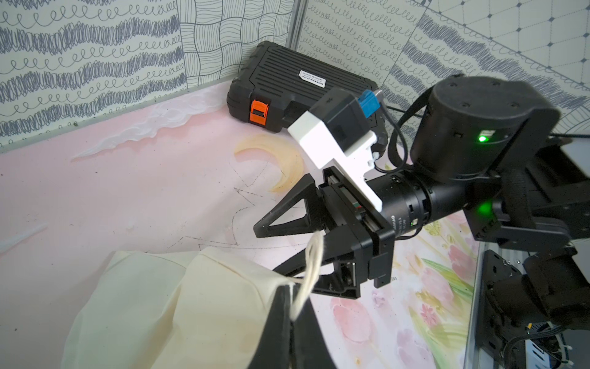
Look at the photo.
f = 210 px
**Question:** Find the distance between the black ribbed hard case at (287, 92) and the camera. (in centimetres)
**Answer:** 46.6 cm

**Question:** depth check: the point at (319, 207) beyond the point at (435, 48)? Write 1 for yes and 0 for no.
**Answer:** 0

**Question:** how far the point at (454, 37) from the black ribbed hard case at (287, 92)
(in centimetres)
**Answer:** 40.8 cm

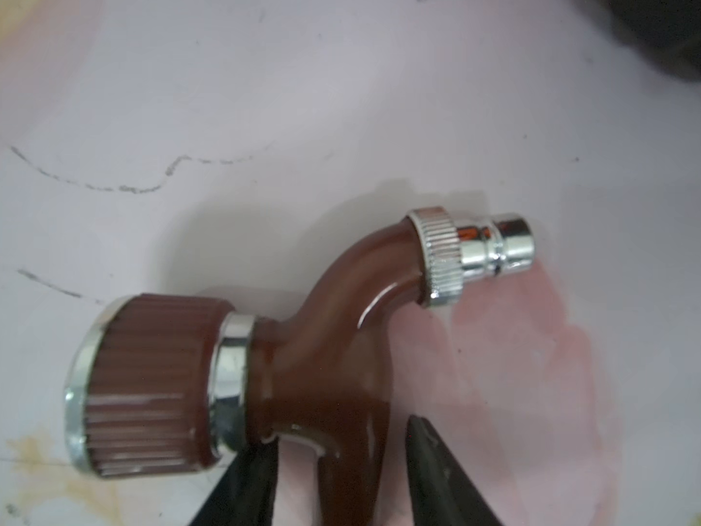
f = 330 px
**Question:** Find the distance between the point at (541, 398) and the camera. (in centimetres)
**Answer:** 10.5 cm

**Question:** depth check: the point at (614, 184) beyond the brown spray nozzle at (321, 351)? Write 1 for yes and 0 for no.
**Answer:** 1

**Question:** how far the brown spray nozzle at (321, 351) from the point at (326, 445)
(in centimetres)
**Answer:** 2.3 cm

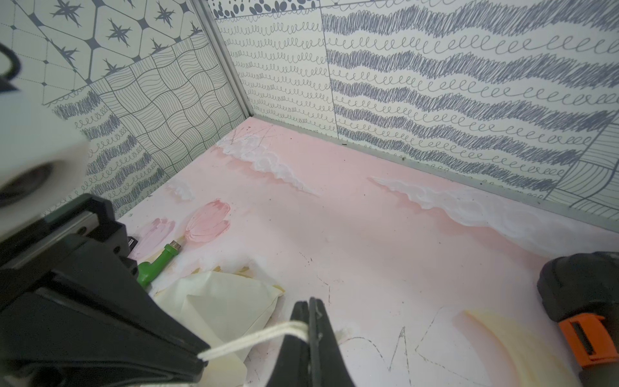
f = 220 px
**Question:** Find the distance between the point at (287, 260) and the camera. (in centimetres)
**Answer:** 38.4 cm

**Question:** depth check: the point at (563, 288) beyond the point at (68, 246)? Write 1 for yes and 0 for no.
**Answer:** 1

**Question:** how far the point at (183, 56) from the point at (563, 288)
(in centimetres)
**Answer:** 86.2 cm

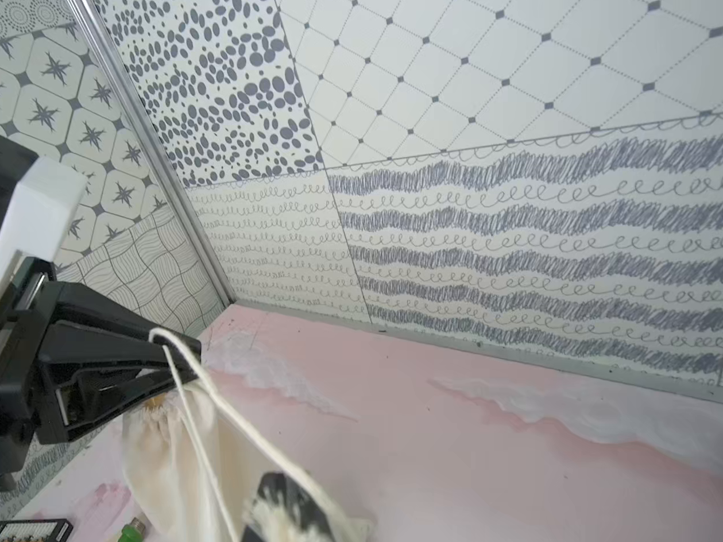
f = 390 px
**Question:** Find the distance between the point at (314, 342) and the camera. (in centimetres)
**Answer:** 68.3 cm

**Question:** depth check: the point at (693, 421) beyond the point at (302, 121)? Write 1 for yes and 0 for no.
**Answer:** 0

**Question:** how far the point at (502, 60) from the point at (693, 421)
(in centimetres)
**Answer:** 37.7 cm

